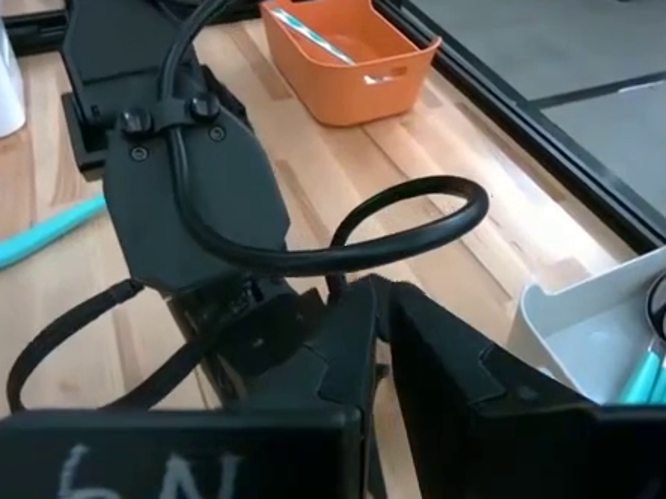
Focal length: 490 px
fingertip-to-teal handle seen at (6, 252) distance - 37 cm
